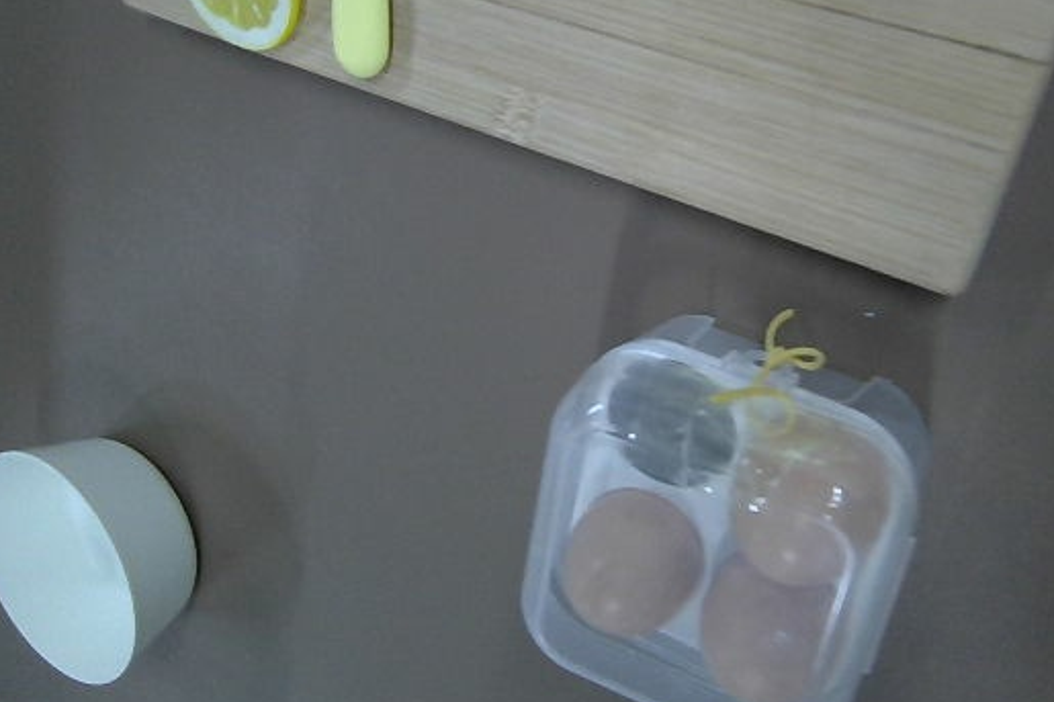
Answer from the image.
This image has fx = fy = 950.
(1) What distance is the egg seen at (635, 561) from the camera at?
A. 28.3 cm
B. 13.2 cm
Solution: A.
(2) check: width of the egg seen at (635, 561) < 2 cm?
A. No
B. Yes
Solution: A.
